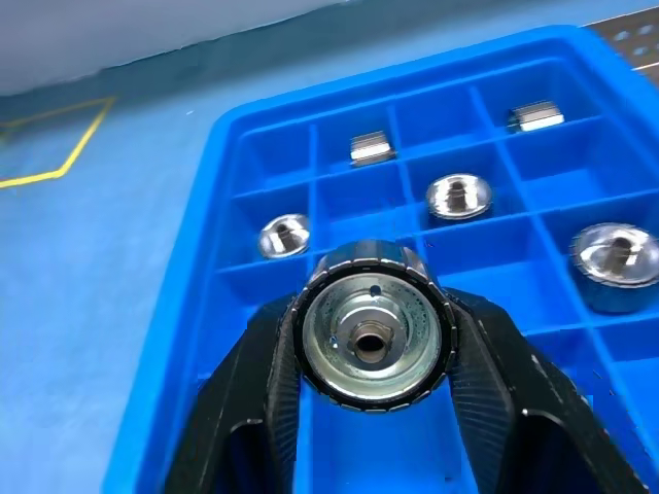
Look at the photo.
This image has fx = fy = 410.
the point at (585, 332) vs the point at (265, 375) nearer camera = the point at (265, 375)
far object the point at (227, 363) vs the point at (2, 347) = the point at (2, 347)
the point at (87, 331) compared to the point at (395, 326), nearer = the point at (395, 326)
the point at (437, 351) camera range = 9 centimetres
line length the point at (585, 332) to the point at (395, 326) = 10 centimetres
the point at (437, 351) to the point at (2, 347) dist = 41 centimetres
